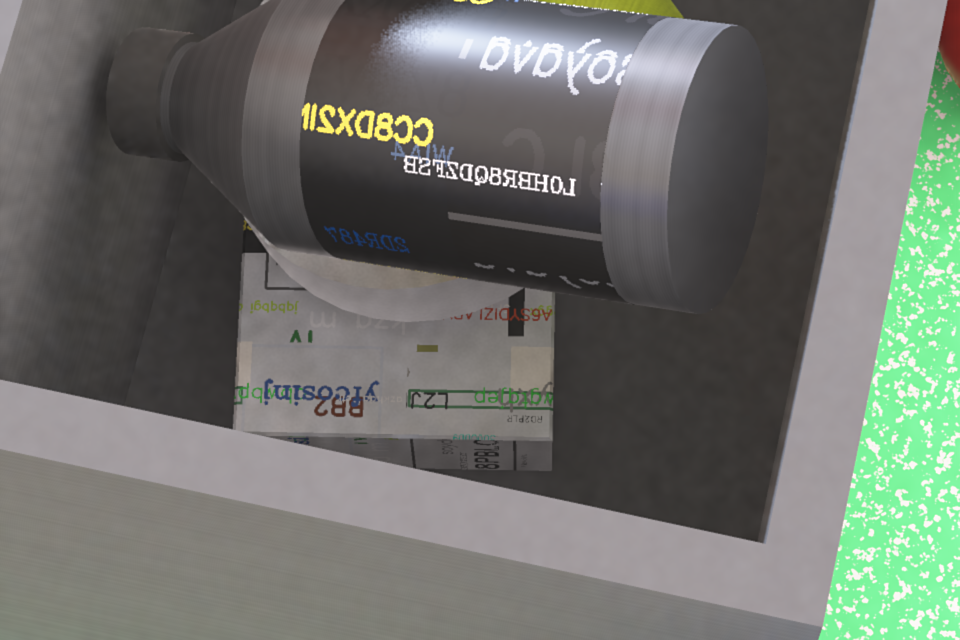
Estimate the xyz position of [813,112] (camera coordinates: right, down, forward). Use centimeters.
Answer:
(9.2, -5.7, 90.1)

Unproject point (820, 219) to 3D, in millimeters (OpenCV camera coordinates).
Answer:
(93, -27, 891)

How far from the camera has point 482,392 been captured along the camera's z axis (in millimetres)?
846

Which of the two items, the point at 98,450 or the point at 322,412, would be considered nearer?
the point at 98,450

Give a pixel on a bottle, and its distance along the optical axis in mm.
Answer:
[470,138], 698 mm

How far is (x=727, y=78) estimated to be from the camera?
0.706 meters

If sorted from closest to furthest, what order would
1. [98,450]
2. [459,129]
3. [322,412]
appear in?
[98,450], [459,129], [322,412]

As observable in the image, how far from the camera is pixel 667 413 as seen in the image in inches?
34.36

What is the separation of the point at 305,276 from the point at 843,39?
0.575 feet

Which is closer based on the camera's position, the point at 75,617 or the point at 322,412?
the point at 75,617

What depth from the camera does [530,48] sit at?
0.701 m

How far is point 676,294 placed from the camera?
0.697 metres

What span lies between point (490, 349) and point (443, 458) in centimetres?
3.2

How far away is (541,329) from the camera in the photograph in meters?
0.852

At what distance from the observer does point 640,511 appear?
0.864 m

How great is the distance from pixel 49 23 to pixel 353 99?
67mm

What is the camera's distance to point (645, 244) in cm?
68.9

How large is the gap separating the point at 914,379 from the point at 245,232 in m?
0.183
